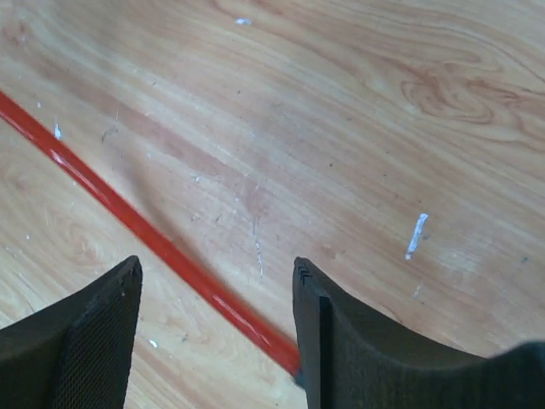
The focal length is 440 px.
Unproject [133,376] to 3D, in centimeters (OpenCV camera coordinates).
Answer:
(-10.1, 12.5, 30.7)

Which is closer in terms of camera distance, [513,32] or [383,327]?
[383,327]

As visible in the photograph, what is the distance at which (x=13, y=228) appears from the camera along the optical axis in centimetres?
33.3

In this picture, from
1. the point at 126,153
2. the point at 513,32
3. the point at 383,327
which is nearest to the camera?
the point at 383,327

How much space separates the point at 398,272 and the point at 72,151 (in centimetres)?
23.5

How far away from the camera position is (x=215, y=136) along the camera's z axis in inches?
10.65

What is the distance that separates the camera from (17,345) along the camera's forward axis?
71 mm

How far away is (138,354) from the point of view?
0.304m

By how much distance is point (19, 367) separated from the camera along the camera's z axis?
0.061 m

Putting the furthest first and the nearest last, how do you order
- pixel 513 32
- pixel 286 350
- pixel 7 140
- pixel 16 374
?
1. pixel 7 140
2. pixel 286 350
3. pixel 513 32
4. pixel 16 374

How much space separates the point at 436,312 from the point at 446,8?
155 millimetres

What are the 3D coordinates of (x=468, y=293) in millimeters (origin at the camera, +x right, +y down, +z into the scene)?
(100, 46, 233)

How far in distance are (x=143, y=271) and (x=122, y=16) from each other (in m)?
0.172

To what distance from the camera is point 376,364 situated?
64mm

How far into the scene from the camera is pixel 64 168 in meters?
0.288

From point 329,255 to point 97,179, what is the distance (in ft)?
0.546

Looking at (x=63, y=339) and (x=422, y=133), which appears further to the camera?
(x=422, y=133)

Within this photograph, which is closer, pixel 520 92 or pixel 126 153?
pixel 520 92

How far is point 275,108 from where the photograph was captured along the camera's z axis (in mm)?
257

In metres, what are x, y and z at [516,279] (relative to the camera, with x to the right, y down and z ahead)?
(0.120, 0.037, 0.226)

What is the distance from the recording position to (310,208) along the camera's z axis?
0.255 m

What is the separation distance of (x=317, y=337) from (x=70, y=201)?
0.865ft

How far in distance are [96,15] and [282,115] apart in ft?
0.499
